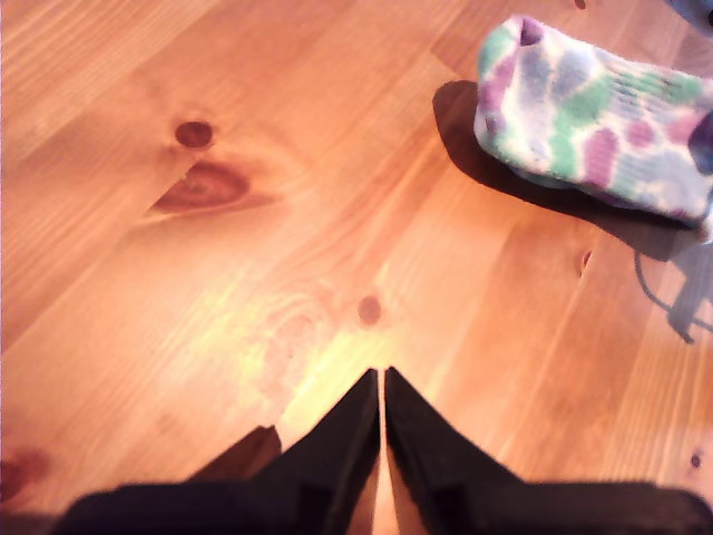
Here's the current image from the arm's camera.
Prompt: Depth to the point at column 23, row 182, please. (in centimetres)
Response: ~19 cm

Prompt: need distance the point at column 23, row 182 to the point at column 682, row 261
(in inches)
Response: ~14 in

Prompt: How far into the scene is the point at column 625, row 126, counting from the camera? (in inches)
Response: ~10 in

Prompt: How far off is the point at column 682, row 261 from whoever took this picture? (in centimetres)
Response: ~31 cm

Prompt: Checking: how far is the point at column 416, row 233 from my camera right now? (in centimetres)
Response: ~25 cm

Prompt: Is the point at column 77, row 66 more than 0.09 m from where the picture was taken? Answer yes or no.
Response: Yes

